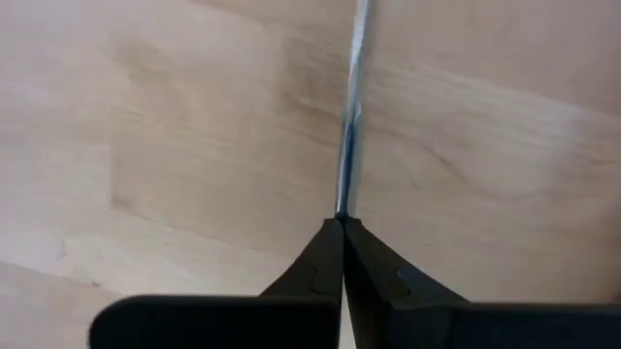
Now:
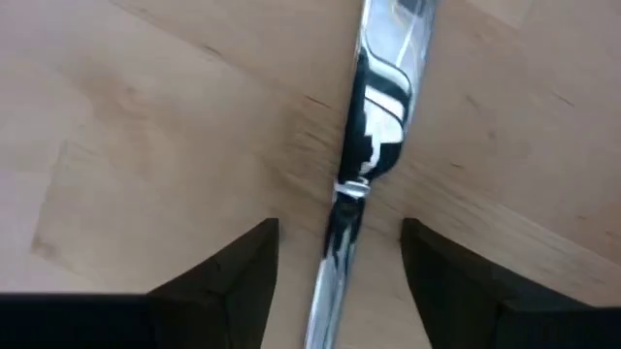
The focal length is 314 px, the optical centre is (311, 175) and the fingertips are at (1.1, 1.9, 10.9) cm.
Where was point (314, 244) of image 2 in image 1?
[333, 152]
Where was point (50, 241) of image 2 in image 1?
[125, 197]
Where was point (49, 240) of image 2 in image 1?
[124, 196]
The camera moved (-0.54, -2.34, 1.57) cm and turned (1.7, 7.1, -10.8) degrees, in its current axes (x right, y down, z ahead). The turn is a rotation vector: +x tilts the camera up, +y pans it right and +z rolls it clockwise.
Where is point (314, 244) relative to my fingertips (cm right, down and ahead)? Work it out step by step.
Same point in image 1: (333, 152)
Lens distortion: small
Without the rotation = (333, 152) rotated by (-1.7, -7.1, 10.8) degrees = (297, 162)
Parallax in y = 162 - 244 = -82 px
Pixels from centre = 162 - 175 = -13 px
Depth = (focal length · move down - pixels from centre · move ahead) / parallax = (314 · (-2.34) - (-13) · 1.57) / (-82) = (-734.76 - (-20.41)) / (-82) = -714.35 / (-82) = 8.7 cm
Right of the camera = (x - centre x) · depth / focal length = (314 - 311) · 8.7 / 314 = 0.1 cm
Down from the camera = (y - centre y) · depth / focal length = (244 - 175) · 8.7 / 314 = 1.9 cm
Offset = (right, down, depth) - fingertips = (0.1, 1.9, 8.7) - (1.1, 1.9, 10.9) = (-1.0, 0.0, -2.2) cm
Between the fingers? yes
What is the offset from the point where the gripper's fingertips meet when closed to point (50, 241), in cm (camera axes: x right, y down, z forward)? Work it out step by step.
Same point in image 1: (125, 197)
Lens distortion: small
Without the rotation = (125, 197) rotated by (-1.7, -7.1, 10.8) degrees = (66, 166)
Parallax in y = 166 - 241 = -75 px
Pixels from centre = 166 - 175 = -9 px
Depth = (focal length · move down - pixels from centre · move ahead) / parallax = (314 · (-2.34) - (-9) · 1.57) / (-75) = (-734.76 - (-14.13)) / (-75) = -720.63 / (-75) = 9.6 cm
Right of the camera = (x - centre x) · depth / focal length = (50 - 311) · 9.6 / 314 = -8.0 cm
Down from the camera = (y - centre y) · depth / focal length = (241 - 175) · 9.6 / 314 = 2.0 cm
Offset = (right, down, depth) - fingertips = (-8.0, 2.0, 9.6) - (1.1, 1.9, 10.9) = (-9.1, 0.1, -1.3) cm
Between the fingers? no
